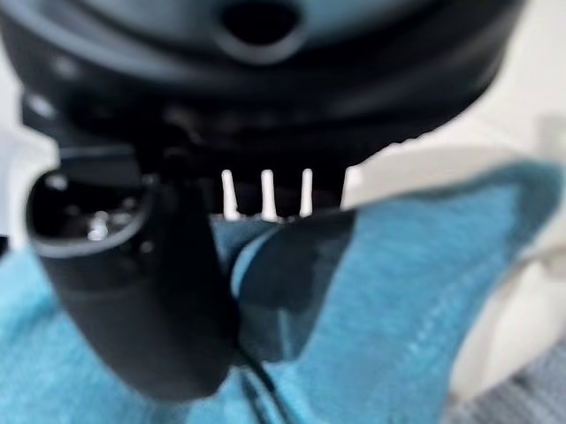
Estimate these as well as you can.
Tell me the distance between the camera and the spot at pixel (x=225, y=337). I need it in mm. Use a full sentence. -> Along the camera's viewing axis, the spot at pixel (x=225, y=337) is 91 millimetres out.
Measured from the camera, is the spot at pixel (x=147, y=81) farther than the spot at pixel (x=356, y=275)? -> no
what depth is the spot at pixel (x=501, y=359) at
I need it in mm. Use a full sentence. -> Measured from the camera, the spot at pixel (x=501, y=359) is 177 millimetres away.
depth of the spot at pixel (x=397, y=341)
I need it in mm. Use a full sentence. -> Seen from the camera, the spot at pixel (x=397, y=341) lies at a depth of 116 millimetres.
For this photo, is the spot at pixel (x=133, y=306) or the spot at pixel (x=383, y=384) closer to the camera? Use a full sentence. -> The nearer to the camera, of the spot at pixel (x=133, y=306) and the spot at pixel (x=383, y=384), is the spot at pixel (x=133, y=306).
